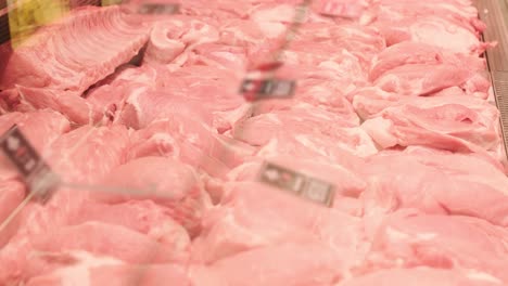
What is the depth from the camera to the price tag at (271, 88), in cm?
225.2
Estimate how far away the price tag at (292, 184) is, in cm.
191.4
